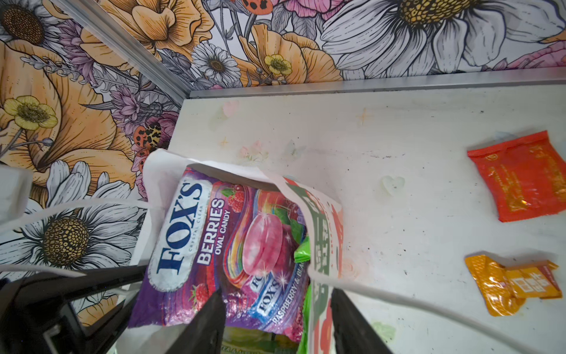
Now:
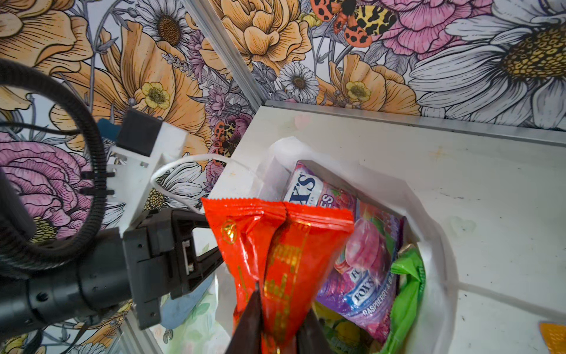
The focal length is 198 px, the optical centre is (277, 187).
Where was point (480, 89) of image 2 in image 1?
[387, 43]
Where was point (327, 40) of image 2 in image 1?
[227, 11]
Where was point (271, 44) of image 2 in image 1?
[169, 26]
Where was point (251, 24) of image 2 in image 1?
[136, 3]
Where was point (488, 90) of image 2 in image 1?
[394, 43]
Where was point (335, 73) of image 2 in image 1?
[248, 48]
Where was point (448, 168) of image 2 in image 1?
[374, 129]
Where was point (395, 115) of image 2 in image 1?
[320, 84]
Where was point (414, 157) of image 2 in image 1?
[343, 125]
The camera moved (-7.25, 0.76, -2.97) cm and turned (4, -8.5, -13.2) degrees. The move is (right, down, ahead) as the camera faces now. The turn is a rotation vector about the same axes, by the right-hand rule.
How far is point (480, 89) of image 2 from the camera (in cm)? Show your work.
Same point in image 1: (387, 43)
Lens distortion: small, but non-square pixels can throw off triangulation
Depth by eye ~ 34.6 cm
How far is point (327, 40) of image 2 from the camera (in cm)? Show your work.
Same point in image 1: (227, 11)
Lens distortion: small, but non-square pixels can throw off triangulation
Depth by eye ~ 41.3 cm
